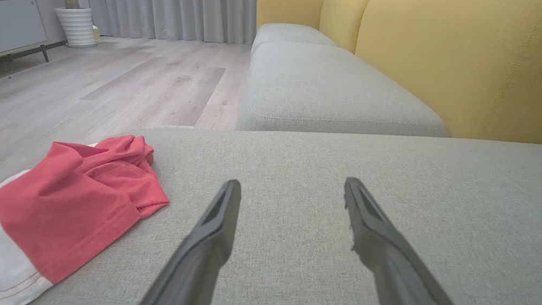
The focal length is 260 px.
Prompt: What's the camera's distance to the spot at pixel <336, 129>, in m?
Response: roughly 0.640 m

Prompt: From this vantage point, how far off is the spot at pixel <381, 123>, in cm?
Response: roughly 64.3 cm

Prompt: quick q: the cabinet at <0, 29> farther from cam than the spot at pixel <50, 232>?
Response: yes

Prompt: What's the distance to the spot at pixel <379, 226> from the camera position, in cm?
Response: roughly 7.6 cm

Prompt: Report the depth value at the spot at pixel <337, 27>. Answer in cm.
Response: roughly 193.7 cm

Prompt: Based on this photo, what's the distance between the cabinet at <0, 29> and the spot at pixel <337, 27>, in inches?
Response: roughly 92.2 in

